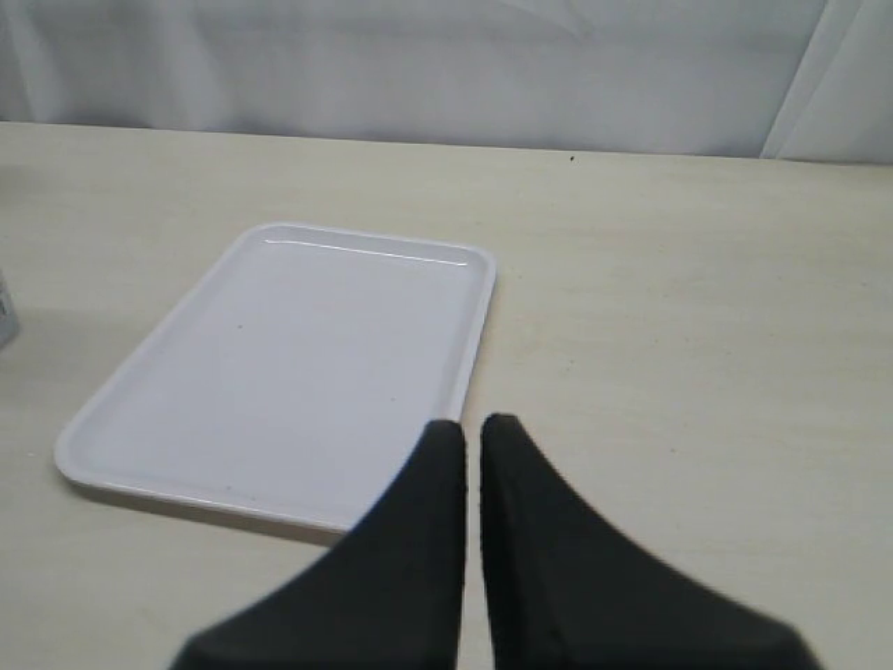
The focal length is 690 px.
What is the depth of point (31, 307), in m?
0.455
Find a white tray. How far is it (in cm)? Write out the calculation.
Location: (281, 397)
Endpoints: (142, 343), (462, 399)
Apparent size = √((462 - 142)² + (399 - 343)²) = 325 px
True size ≈ 19.6 cm
Distance = focal length × true size / apparent size = 690 × 19.6 / 325 = 41.6 cm
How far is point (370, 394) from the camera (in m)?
0.397
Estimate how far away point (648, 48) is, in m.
0.622
